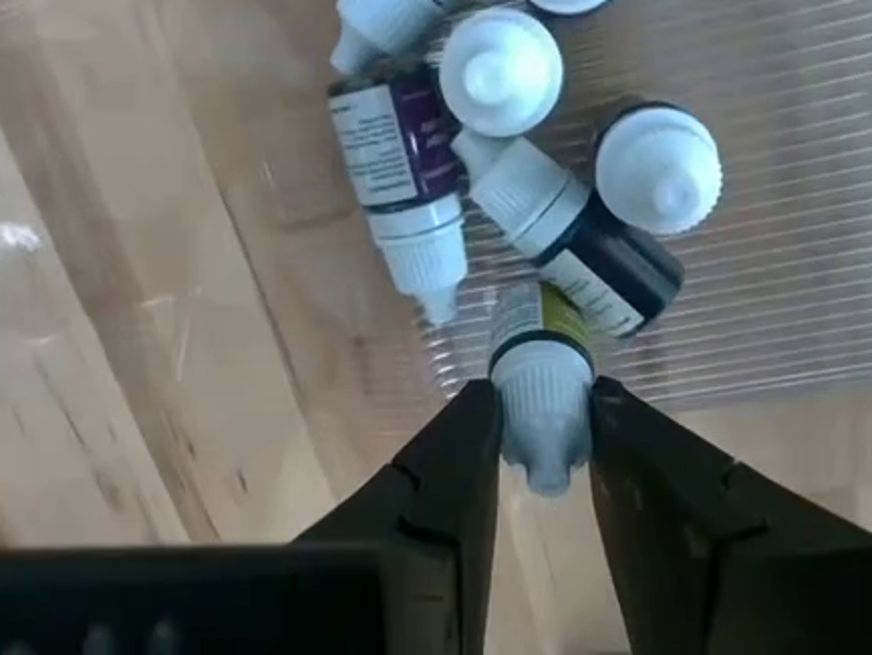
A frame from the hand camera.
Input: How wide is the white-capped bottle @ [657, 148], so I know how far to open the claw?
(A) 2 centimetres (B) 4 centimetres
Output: A
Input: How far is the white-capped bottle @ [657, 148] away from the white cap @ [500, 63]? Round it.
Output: 3 centimetres
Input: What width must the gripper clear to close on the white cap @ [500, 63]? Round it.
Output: 2 centimetres
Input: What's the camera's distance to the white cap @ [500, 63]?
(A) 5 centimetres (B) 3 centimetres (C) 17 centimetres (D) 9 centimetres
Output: D
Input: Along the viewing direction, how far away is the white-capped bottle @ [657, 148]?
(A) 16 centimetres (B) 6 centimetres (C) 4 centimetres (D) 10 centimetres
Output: D
